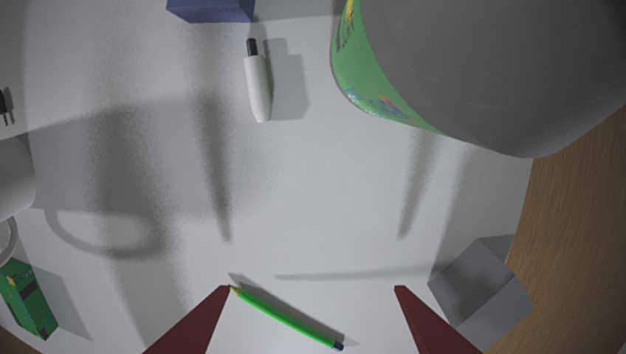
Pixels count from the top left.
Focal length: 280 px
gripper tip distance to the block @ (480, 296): 4.3 inches.
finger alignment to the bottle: Right by 1.0 inches; up by 4.5 inches.
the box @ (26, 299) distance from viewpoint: 6.7 inches.
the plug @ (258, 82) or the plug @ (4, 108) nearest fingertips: The plug @ (258, 82).
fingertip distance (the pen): 1.6 inches.
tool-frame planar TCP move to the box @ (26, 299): Left by 12.4 inches; down by 2.4 inches.
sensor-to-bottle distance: 1.3 inches.
